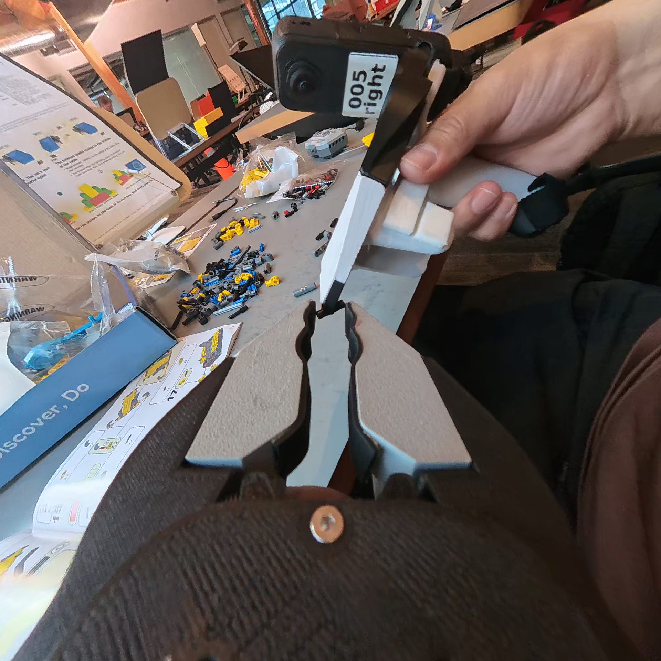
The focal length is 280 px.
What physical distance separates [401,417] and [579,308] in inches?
10.66

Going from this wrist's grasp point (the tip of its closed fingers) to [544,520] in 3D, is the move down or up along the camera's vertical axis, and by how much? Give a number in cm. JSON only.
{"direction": "down", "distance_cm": 5.2}

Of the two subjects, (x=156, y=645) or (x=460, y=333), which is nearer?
(x=156, y=645)

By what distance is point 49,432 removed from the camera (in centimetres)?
26.3

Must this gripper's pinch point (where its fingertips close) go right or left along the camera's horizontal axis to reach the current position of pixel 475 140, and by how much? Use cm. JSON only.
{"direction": "right", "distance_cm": 7.6}

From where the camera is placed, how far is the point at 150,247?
1.403ft

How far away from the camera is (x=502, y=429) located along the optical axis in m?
0.07

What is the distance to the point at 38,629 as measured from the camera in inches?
1.65

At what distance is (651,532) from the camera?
12.1cm

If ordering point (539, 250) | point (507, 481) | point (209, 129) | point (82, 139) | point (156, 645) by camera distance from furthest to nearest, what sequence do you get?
1. point (209, 129)
2. point (539, 250)
3. point (82, 139)
4. point (507, 481)
5. point (156, 645)

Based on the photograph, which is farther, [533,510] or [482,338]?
[482,338]

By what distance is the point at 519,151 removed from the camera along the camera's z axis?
0.16 m

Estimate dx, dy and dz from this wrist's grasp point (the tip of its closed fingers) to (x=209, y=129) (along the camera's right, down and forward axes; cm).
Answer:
(-82.3, -135.6, 174.1)

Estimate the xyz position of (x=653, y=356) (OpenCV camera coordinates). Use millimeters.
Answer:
(221, 18, 190)

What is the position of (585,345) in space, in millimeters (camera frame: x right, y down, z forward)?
(210, 12, 228)

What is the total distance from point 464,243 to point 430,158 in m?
1.28

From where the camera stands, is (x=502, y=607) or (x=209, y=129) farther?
(x=209, y=129)

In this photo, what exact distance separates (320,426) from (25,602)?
0.17 meters

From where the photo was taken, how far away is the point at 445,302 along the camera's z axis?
1.074 feet

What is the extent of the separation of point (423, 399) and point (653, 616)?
140 mm

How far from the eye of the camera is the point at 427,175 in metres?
0.14

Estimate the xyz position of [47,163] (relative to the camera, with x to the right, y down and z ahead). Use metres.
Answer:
(-0.501, -0.297, 0.491)

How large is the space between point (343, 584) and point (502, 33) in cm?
76.6

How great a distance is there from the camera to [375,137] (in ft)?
0.42

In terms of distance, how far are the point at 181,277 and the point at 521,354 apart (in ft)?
1.55

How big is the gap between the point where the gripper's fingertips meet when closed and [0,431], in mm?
315

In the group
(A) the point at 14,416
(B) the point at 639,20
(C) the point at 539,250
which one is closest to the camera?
(B) the point at 639,20
